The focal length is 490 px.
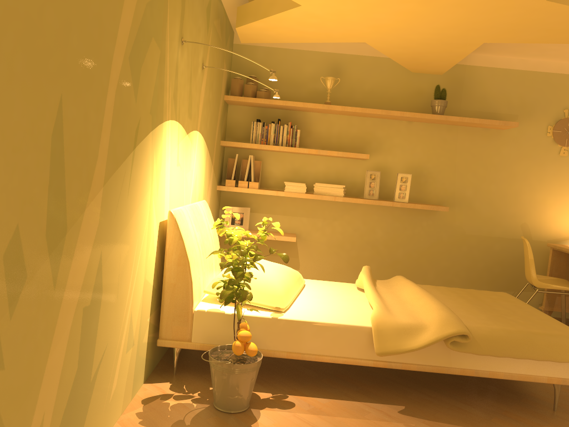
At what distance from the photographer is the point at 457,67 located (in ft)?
15.1

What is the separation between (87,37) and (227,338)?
1.64 meters

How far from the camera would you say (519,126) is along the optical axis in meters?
4.63

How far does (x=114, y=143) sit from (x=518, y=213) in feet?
13.3

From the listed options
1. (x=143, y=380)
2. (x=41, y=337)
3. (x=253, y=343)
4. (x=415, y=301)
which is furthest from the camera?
(x=415, y=301)

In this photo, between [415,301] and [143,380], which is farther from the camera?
[415,301]

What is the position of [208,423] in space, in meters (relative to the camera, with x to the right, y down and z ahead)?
(-0.34, 0.93, 2.19)

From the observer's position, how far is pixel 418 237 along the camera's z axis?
4.72 meters

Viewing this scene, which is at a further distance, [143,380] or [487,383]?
[487,383]

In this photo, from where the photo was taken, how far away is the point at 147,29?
6.75 ft

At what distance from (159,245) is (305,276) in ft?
7.82

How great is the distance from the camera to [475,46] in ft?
11.5

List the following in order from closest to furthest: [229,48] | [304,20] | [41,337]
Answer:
[41,337] → [304,20] → [229,48]

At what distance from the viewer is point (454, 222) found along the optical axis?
15.5 ft

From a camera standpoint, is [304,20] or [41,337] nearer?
[41,337]

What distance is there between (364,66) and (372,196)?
1217 mm

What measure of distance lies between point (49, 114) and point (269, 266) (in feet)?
6.45

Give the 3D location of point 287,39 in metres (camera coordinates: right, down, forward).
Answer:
(0.02, -1.33, 3.77)

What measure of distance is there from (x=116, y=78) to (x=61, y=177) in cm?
51

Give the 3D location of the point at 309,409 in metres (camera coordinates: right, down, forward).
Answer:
(0.12, 0.96, 2.41)

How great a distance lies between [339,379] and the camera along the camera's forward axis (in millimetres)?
2808

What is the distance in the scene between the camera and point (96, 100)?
160 centimetres

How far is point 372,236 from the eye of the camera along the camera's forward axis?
4732 mm
